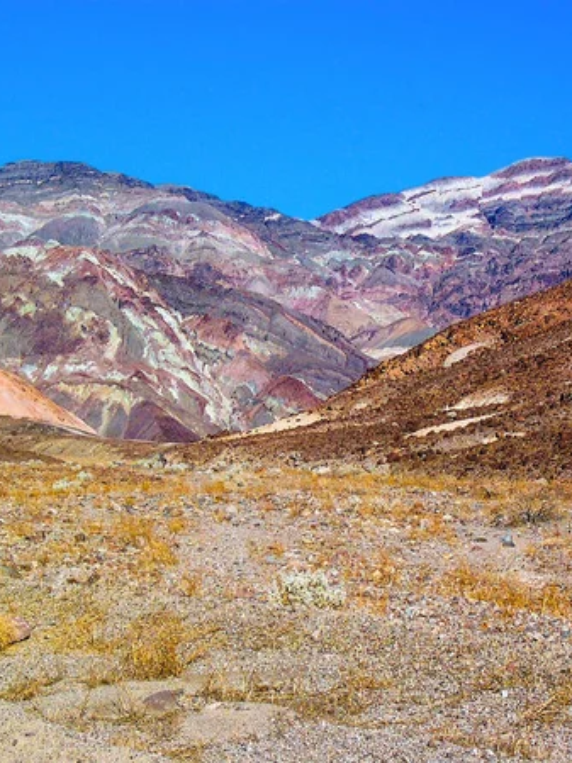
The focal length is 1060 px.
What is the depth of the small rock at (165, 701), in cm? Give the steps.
Edge pixels: (143, 701), (179, 700)
Real span ≈ 33.3 cm
Apparent span = √((179 − 143)² + (701 − 700)²) = 36 px
Distance = focal length × real span / apparent span = 1060 × 33.3 / 36 = 980.5 cm
